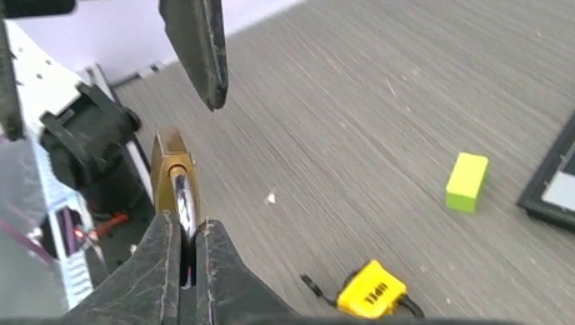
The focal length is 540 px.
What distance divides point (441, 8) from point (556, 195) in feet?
1.15

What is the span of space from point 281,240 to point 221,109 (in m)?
0.23

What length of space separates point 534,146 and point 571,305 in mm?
172

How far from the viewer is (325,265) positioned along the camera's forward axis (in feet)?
1.66

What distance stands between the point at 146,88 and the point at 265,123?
0.21 m

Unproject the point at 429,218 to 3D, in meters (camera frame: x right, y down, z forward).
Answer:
(0.128, 0.052, 0.526)

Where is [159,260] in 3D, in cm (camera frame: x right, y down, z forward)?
(-2.6, 2.0, 10.5)

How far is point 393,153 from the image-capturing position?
58.9cm

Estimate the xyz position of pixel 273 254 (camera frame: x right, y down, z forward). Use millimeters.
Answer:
(-16, 88, 522)

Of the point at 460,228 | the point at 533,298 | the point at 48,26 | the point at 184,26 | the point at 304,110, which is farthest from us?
the point at 48,26

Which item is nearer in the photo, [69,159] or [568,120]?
[69,159]

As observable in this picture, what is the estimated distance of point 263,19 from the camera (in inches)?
33.12

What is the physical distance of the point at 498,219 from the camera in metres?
0.51

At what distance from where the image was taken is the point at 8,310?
516 millimetres

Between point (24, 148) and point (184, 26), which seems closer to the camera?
point (184, 26)

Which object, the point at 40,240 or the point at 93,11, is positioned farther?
the point at 93,11

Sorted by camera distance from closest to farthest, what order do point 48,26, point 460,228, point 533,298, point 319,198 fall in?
point 533,298 → point 460,228 → point 319,198 → point 48,26

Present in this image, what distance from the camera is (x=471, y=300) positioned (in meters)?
0.46

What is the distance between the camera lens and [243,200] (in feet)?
1.89

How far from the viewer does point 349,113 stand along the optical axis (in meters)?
0.64

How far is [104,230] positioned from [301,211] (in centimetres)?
21.1

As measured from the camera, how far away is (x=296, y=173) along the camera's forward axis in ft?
1.94

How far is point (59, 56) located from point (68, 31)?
1.68 inches
